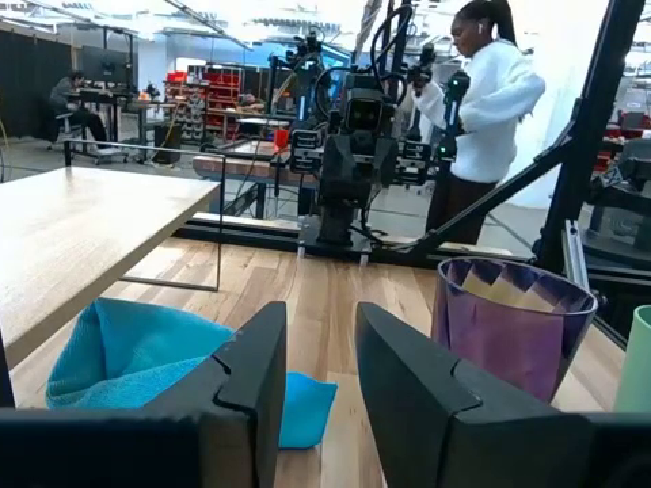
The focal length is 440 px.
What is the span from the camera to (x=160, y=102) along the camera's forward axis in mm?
4469

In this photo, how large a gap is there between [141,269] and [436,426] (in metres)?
0.638

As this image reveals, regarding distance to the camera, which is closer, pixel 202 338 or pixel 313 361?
pixel 202 338

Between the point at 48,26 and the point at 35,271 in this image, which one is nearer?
the point at 35,271

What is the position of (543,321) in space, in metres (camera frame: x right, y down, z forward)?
(0.115, 0.042, 0.243)

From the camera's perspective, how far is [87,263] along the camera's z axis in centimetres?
25.8

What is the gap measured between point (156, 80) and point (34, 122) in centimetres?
143.4

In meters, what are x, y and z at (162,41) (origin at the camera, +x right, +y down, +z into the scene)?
(-1.769, -2.194, 4.607)

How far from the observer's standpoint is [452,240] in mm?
832

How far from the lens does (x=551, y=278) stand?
0.982 ft

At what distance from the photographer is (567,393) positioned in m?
0.466

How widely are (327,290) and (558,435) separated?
1.976 feet

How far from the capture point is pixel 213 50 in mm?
4629

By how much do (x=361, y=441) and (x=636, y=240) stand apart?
2.685m

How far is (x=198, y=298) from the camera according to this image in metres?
0.563

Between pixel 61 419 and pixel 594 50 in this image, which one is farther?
pixel 594 50

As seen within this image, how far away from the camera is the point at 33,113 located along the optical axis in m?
4.576
